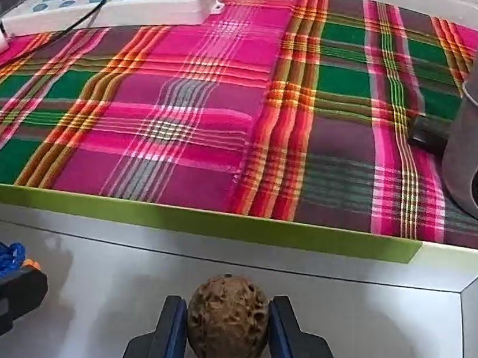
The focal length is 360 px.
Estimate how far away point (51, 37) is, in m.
0.300
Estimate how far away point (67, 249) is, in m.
0.155
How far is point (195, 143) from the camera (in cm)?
19.0
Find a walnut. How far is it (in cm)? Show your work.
Location: (227, 311)
Opposite edges: (187, 322), (267, 322)
Size in pixels = 267 − 187 = 80 px
Physical size ≈ 2.5 cm
Depth = focal length × physical size / size in pixels = 360 × 2.5 / 80 = 11.2 cm
